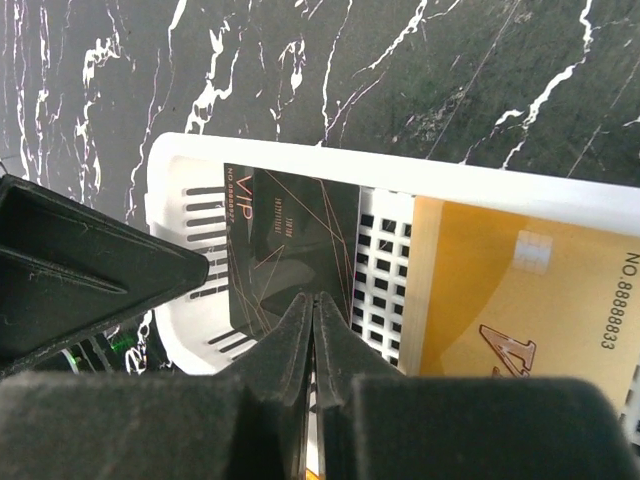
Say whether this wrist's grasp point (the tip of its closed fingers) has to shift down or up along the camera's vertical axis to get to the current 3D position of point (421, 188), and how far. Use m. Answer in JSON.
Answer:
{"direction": "up", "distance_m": 0.032}

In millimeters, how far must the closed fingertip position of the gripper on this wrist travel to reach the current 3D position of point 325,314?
30

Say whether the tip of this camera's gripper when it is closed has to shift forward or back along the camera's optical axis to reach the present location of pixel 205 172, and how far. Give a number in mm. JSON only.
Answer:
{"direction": "forward", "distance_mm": 45}

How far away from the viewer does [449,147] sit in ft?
0.46

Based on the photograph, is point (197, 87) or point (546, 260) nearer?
point (546, 260)

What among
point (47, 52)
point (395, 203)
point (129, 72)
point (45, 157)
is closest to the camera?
point (395, 203)

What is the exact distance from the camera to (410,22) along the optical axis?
0.14 metres

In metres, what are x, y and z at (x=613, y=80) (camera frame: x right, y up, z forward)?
(0.074, 0.040, 0.108)

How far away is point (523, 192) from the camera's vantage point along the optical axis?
85 millimetres

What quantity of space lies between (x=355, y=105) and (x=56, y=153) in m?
0.33

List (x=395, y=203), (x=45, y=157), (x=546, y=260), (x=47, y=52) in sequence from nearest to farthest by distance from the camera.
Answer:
1. (x=546, y=260)
2. (x=395, y=203)
3. (x=47, y=52)
4. (x=45, y=157)

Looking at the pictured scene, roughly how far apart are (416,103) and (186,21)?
14.2 cm

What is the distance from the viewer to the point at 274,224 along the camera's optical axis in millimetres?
181

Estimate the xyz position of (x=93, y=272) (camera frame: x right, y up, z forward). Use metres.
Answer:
(-0.085, -0.012, 0.161)

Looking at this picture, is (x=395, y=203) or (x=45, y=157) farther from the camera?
(x=45, y=157)

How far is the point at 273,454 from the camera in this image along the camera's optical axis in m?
0.05

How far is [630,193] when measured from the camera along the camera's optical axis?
0.07m

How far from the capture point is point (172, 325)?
0.20m

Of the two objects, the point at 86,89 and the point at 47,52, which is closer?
the point at 86,89

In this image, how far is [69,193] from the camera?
1.229 ft

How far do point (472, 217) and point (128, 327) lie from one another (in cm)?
30.2

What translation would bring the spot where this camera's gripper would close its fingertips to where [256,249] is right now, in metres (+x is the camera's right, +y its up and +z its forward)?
(-0.025, 0.016, 0.042)

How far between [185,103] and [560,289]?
0.662ft

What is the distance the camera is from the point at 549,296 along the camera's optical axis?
0.363 ft

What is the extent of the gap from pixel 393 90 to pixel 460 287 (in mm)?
71

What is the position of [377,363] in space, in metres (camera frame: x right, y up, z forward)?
(0.011, -0.024, 0.086)
